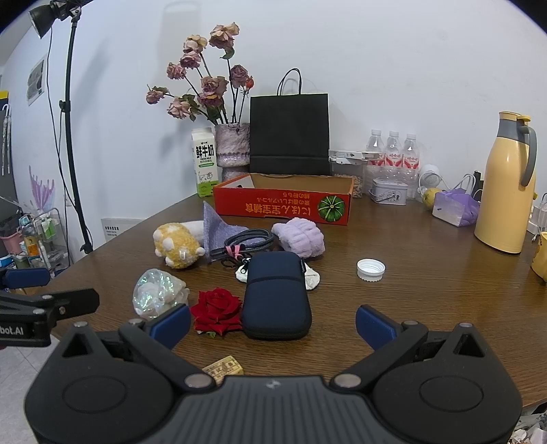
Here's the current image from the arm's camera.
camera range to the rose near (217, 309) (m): 0.248
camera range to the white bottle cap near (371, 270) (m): 0.338
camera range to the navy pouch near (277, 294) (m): 0.270
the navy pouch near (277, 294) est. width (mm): 69
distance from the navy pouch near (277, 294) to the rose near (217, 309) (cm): 6.6
